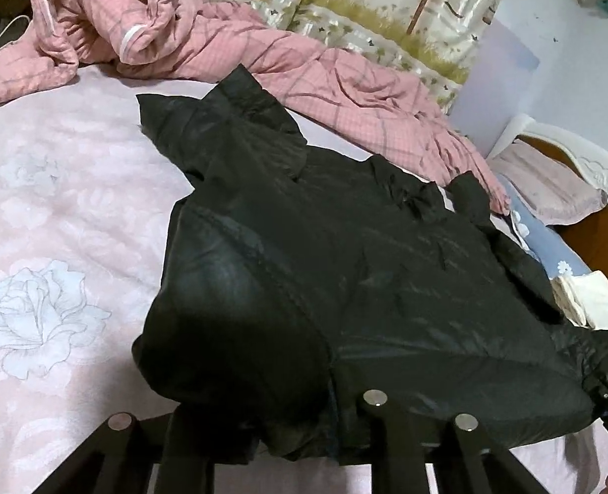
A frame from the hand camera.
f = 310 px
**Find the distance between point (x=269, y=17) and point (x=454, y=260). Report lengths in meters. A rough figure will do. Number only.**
1.14

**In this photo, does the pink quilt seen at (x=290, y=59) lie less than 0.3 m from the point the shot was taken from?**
no

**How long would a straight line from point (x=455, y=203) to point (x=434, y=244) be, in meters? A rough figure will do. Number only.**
0.35

